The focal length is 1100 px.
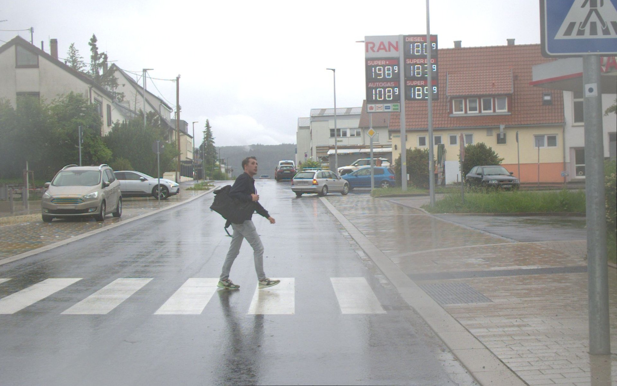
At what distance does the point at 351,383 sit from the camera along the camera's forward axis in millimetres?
8161

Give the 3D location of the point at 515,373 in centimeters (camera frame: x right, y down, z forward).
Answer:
(154, 135, 810)

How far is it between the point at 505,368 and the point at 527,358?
1.14 ft

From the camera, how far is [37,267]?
63.0 ft

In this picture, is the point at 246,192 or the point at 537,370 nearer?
the point at 537,370

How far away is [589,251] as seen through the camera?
1798 cm

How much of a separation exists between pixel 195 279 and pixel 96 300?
8.70ft

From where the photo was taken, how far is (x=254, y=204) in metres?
14.2

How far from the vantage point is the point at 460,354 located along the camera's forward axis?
907cm

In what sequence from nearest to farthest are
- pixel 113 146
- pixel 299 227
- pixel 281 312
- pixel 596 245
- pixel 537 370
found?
pixel 537 370 → pixel 281 312 → pixel 596 245 → pixel 299 227 → pixel 113 146

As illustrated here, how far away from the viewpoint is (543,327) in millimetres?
10183

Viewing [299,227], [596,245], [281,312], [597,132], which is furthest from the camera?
[597,132]

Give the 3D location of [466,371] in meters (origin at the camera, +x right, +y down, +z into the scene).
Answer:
(1.25, 1.41, 8.61)

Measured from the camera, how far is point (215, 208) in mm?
14011

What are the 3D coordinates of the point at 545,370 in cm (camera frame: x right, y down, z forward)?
(182, 137, 839)

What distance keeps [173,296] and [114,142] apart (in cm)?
5841

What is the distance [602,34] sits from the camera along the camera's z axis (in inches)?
334

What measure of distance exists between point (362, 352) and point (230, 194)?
5.24 meters

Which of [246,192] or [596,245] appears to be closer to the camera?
[246,192]

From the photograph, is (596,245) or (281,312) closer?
(281,312)

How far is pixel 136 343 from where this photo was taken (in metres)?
9.90

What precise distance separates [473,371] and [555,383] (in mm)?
634

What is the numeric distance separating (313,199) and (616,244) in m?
42.6
